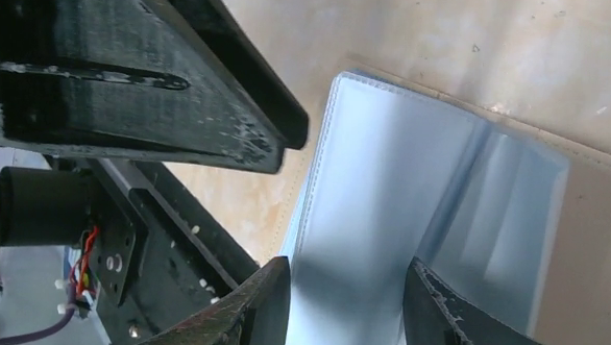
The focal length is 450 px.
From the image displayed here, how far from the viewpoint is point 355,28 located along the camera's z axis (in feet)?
0.651

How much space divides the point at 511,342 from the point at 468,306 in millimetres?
20

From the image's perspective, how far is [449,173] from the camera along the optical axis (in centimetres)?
12.8

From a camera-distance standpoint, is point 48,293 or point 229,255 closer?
point 229,255

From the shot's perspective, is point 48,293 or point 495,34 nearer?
point 495,34

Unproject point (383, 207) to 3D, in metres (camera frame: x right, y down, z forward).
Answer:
(0.023, 0.010, 0.129)

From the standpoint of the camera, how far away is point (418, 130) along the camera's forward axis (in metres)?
0.125

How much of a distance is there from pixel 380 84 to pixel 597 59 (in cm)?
6.4

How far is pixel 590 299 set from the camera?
0.118 m

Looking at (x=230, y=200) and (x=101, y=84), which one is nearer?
(x=101, y=84)

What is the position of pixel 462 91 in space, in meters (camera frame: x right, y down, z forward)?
(0.056, -0.029, 0.156)

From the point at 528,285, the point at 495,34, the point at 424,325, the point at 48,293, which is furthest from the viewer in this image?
the point at 48,293

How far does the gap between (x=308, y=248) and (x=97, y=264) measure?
297mm

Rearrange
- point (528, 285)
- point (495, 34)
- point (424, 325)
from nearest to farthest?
point (424, 325) < point (528, 285) < point (495, 34)

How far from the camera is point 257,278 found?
0.120 metres

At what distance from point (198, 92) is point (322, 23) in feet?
0.325

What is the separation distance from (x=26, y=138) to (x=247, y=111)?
0.214 ft

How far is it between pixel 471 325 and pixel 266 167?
7.8 centimetres

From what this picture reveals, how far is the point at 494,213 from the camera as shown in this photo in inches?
5.12

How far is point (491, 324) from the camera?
0.084 m

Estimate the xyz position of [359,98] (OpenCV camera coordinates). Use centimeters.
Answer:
(1.5, -2.1, 12.9)

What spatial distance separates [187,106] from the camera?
0.139m

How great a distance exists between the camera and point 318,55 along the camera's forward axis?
8.46 inches
